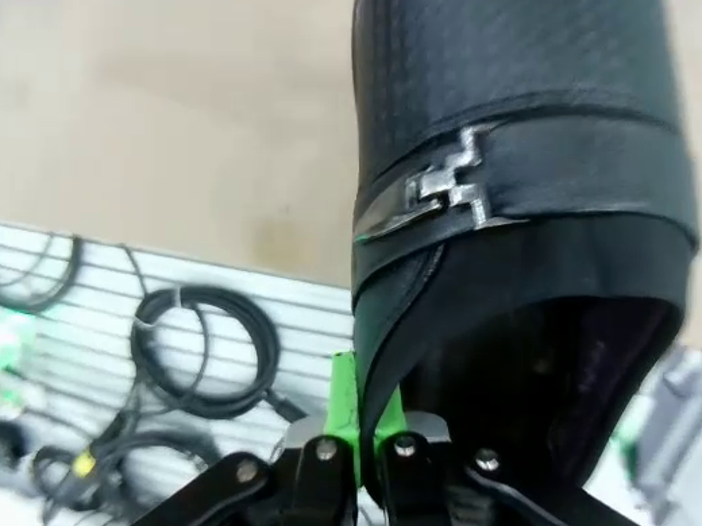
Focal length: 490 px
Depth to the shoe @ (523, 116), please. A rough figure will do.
Roughly 10 centimeters.

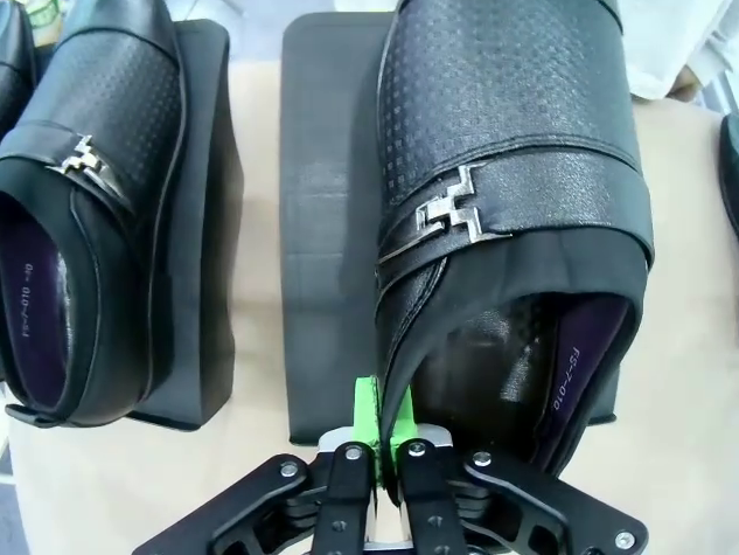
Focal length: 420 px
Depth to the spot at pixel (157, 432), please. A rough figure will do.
Roughly 29 centimeters.

